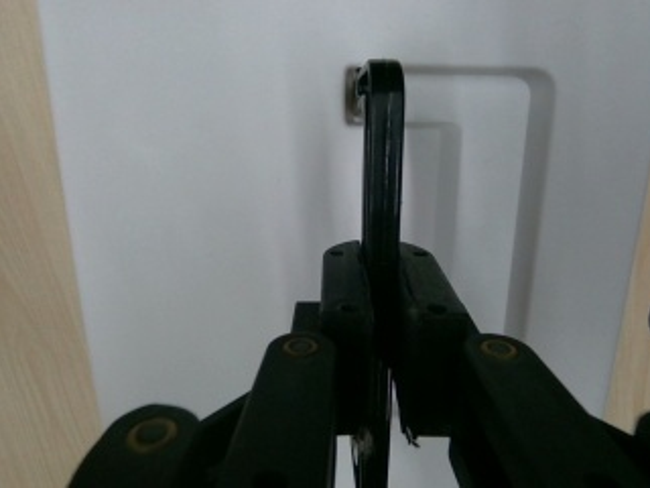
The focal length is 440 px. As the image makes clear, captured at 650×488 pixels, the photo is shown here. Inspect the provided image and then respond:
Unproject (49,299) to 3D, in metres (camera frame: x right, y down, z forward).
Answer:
(-0.178, 0.036, 0.285)

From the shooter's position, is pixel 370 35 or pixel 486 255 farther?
pixel 486 255

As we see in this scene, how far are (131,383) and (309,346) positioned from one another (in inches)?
10.83

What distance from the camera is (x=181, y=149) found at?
0.262 m

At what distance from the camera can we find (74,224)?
0.272 metres

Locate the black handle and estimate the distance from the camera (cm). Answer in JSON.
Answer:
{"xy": [382, 173], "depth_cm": 8.9}

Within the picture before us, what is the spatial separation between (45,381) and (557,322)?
1.155 ft

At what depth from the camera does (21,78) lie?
0.819ft

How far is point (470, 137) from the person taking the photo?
0.862 feet

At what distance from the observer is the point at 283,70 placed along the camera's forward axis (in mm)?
252

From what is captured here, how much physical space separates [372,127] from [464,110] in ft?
0.636

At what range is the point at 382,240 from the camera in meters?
0.092

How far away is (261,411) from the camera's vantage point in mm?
58

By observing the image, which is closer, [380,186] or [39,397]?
[380,186]

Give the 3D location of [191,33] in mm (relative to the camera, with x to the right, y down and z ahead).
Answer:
(-74, -117, 246)

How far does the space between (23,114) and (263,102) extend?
0.455ft

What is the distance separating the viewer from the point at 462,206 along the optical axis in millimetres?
274

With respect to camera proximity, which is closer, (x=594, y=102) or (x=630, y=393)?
(x=594, y=102)
